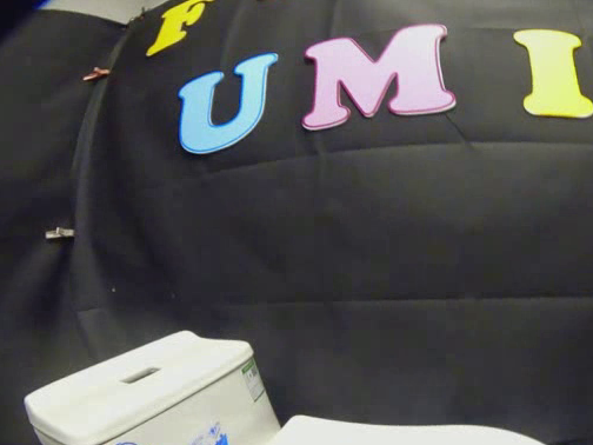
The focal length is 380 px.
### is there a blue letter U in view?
Yes, there's a blue U on the dark backdrop.

### Does the white tank at x=146, y=425 lie beyond 0.7 meters of the camera? Write 1 for yes and 0 for no.
0

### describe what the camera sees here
The top of a white toilet sits in front of a black cloth backdrop with colorful cutout letters on it, and a couple of clips hold the cloth at the left.

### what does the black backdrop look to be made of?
It looks like fabric, with visible creases and folds.

### How far does point x=539, y=226 lie from the point of view of this shot, in meters? Just the number.
0.720

### Distance between point x=539, y=226 and the white tank at x=146, y=425 please
Answer in meters. Just the number.
0.866

